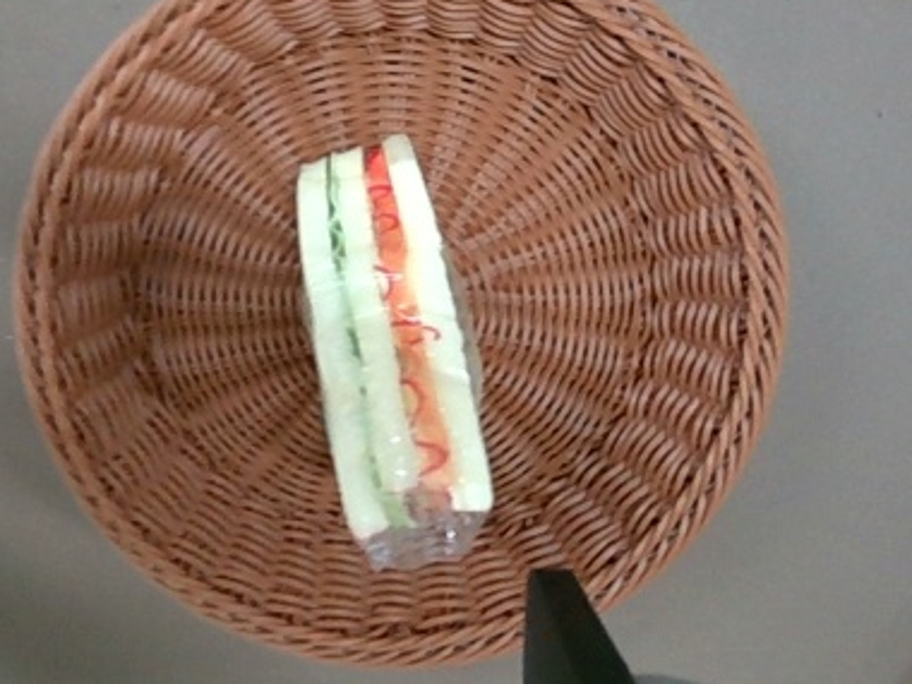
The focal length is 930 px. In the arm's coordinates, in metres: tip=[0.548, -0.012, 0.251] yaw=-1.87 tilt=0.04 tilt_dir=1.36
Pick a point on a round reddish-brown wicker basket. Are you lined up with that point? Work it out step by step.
Round reddish-brown wicker basket: at (601, 186)
Where the gripper would land: (309, 357)
Offset right in the picture: about 0.116 m
Offset up in the picture: about 0.052 m
Picture right, in the arm's axes = (cos(yaw), sin(yaw)) = (cos(-1.87), sin(-1.87)) = (-0.295, -0.956)
Picture up, in the arm's axes = (-sin(yaw), cos(yaw)) = (0.956, -0.295)
Move = offset right * picture right + offset up * picture up = 0.116 * (-0.295, -0.956) + 0.052 * (0.956, -0.295) = (0.015, -0.126) m
Goal = tip + move = (0.548, -0.012) + (0.015, -0.126) = (0.563, -0.138) m
Distance to move = sqrt(0.015^2 + (-0.126)^2) = 0.127 m
Lined up (within 0.02 m)? 0.127 >= 0.02, so no
